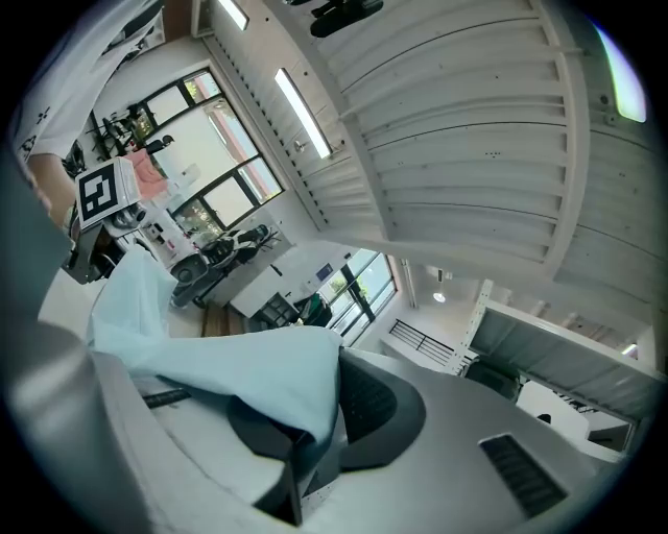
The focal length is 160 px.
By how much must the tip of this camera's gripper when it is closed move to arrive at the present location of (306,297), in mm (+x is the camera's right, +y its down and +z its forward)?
(-693, 765, 3809)

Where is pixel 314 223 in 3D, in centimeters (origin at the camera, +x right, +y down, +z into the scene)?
(-44.3, -96.7, 354.5)

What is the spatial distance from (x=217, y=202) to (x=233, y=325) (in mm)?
2322

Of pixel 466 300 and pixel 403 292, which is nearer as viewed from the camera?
pixel 466 300

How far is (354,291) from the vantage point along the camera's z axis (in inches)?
206.92

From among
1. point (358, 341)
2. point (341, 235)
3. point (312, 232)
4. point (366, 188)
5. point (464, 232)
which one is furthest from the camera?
point (358, 341)

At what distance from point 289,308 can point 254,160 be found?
340.0 cm

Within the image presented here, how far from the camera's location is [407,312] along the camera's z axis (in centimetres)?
671.9

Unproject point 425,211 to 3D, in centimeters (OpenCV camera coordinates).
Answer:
(106.1, -63.3, 163.0)

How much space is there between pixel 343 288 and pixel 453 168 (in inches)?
169.93

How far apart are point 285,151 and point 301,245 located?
2006 mm

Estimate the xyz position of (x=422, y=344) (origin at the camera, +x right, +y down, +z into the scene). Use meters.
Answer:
(3.508, 3.152, 5.409)

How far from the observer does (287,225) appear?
10.576 feet

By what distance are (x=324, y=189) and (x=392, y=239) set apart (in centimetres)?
156.8

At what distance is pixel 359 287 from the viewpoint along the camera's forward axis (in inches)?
211.24

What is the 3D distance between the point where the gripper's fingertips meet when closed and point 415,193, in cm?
193.5

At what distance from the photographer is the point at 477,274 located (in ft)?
4.370

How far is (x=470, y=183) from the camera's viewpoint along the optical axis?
41.34 inches

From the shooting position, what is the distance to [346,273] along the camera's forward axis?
4.862m

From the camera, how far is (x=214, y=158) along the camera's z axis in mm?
2234

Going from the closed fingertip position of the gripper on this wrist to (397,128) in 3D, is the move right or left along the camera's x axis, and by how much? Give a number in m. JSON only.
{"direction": "right", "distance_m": 0.615}

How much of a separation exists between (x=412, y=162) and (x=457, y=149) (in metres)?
0.466

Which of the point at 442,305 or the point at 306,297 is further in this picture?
the point at 442,305

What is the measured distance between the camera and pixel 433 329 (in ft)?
18.100

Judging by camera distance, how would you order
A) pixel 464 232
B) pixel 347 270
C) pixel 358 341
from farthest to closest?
pixel 358 341, pixel 347 270, pixel 464 232

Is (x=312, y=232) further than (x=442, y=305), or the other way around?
(x=442, y=305)

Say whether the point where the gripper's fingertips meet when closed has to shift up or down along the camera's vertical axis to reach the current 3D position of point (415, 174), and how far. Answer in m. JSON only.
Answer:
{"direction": "up", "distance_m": 1.003}
